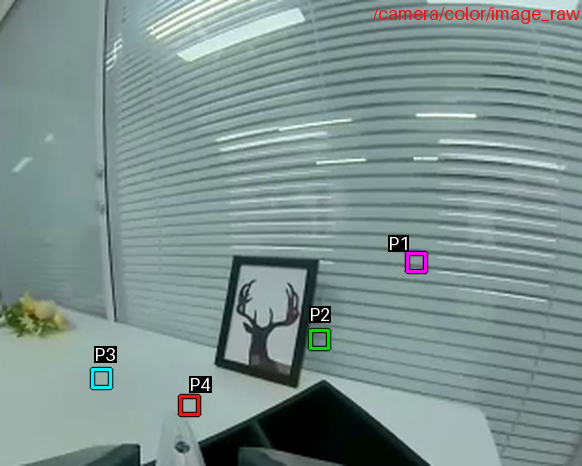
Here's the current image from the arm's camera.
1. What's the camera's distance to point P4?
34.4 cm.
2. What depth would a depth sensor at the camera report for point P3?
36.6 cm.
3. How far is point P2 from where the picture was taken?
51.9 cm.
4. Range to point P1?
47.9 cm.
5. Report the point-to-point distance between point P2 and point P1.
21.3 cm.
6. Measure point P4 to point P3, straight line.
18.3 cm.
